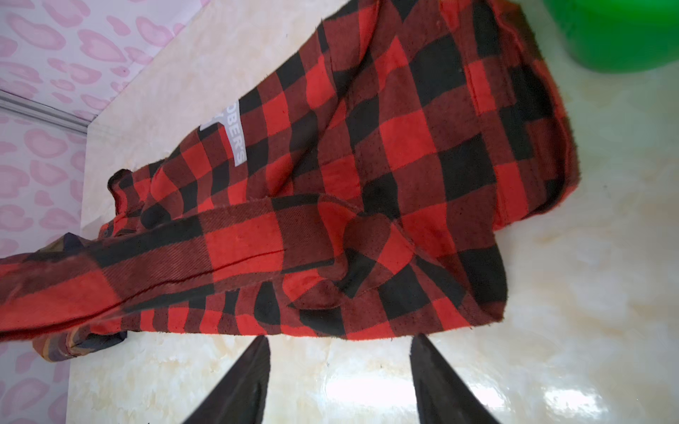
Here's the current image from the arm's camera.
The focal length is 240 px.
If a grasp were aimed at the exact centre of this view, on which side of the gripper would the green basket at (621, 36) be, right or left?
Options: left | right
Answer: right
If the gripper shifted slightly left, as seen from its camera, would its distance to the flannel become larger or smaller?
Options: larger | smaller
Answer: larger
Suppose a hand presses on the camera-view right side of the flannel and shoves it sideways; will the flannel go toward the gripper or away from the gripper?
Options: away from the gripper | toward the gripper
Answer: toward the gripper
